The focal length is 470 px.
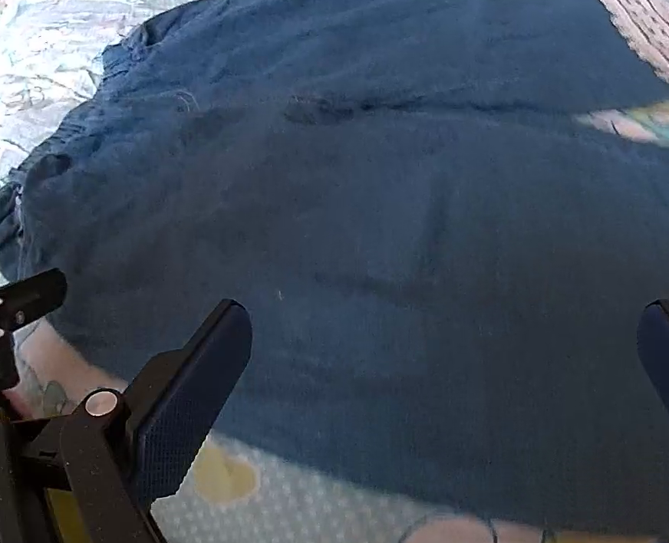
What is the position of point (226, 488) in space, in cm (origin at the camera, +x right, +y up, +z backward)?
(-4.9, -9.2, -18.3)

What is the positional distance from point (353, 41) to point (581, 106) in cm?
17.1

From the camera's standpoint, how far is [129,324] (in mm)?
223

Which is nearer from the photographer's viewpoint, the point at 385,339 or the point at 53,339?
the point at 385,339

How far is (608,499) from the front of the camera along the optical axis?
0.449 ft

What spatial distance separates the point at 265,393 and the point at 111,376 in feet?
0.309

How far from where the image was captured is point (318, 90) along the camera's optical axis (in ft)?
0.932

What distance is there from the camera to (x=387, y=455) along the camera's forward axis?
16.5 cm

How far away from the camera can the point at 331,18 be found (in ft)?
1.115

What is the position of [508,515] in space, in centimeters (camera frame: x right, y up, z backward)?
(5.5, -9.0, -14.6)

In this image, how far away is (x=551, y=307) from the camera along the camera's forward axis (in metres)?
0.181

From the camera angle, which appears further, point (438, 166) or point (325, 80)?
point (325, 80)

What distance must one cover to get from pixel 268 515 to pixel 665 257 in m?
0.208

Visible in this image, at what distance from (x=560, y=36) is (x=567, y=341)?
0.821 feet

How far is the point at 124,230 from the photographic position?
25.7 centimetres

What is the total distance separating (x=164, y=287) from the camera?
0.759 feet

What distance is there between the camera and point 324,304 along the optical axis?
202 millimetres

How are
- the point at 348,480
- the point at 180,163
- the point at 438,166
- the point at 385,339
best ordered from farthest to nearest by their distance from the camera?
the point at 180,163 → the point at 438,166 → the point at 385,339 → the point at 348,480

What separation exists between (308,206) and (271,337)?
7.1 cm

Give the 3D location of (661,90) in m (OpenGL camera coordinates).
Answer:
(0.219, 0.117, -0.247)

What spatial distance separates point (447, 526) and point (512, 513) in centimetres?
2.4

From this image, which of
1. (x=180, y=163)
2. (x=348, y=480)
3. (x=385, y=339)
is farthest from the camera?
(x=180, y=163)

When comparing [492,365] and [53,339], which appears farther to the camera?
[53,339]
